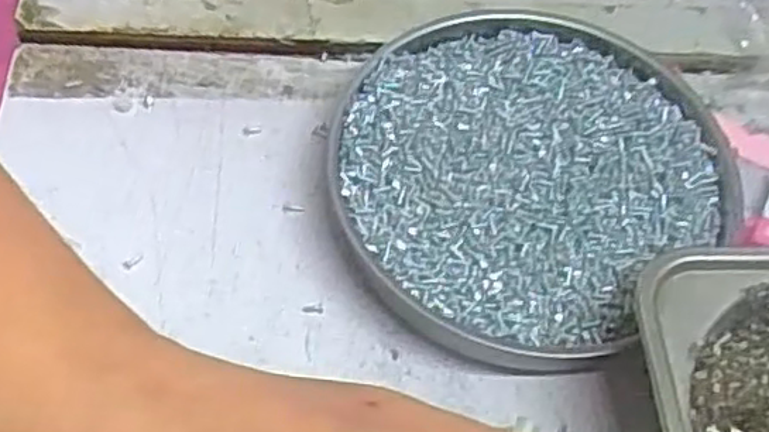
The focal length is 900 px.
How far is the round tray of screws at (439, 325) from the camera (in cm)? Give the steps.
Opposite edges: (327, 193), (743, 196)
Physical size ≈ 14.4 cm
Apparent size = √((743 - 327)² + (196 - 193)²) = 416 px
Depth = focal length × physical size / apparent size = 900 × 14.4 / 416 = 31.2 cm
